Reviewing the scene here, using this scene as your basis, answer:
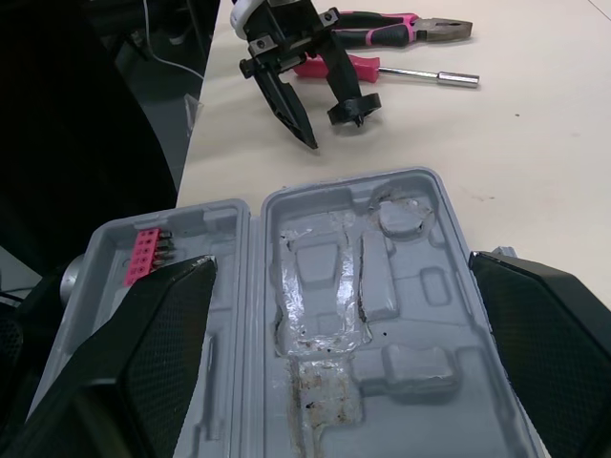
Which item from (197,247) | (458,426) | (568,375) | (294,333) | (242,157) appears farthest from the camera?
(242,157)

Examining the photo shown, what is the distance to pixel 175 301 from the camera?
73 millimetres

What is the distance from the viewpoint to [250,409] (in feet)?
0.58

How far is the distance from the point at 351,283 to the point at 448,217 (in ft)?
0.23

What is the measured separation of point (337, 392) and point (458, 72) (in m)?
0.30

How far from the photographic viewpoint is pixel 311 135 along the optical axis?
11.82 inches

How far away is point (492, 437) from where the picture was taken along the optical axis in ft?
0.55

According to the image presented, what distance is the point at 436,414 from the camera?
0.583ft

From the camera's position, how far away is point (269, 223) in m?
0.25

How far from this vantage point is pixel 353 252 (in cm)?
23.7

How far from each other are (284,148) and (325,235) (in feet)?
0.42

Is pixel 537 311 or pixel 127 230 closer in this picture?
pixel 537 311

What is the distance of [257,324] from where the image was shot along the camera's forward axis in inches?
8.03

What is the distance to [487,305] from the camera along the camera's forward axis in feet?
0.31

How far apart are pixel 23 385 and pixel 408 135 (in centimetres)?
32.2

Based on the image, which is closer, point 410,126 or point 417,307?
point 417,307

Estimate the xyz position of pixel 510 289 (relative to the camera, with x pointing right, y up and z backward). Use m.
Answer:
(0.045, -0.014, -0.083)

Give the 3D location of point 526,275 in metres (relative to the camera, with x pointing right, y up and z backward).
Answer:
(0.045, -0.010, -0.076)

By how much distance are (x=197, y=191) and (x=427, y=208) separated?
0.20m

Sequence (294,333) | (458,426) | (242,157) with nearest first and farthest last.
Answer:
(458,426) → (294,333) → (242,157)

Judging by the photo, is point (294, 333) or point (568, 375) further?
point (294, 333)

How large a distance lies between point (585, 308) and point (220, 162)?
1.080ft

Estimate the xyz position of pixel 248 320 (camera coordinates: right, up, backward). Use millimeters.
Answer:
(-33, -51, -206)
